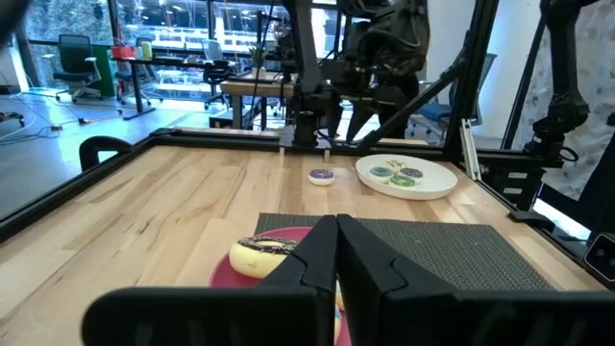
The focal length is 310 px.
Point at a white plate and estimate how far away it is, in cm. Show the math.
Pixel: (438, 182)
Opposite edges: (357, 169), (454, 185)
Span in pixels = √((454 - 357)² + (185 - 169)²) = 98 px
Physical span ≈ 18.5 cm
Depth = focal length × physical span / span in pixels = 310 × 18.5 / 98 = 58.5 cm
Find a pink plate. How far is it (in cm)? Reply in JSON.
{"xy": [227, 278], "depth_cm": 31.1}
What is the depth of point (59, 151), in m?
3.066
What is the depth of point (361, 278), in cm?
7.2
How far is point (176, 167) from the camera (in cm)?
62.3
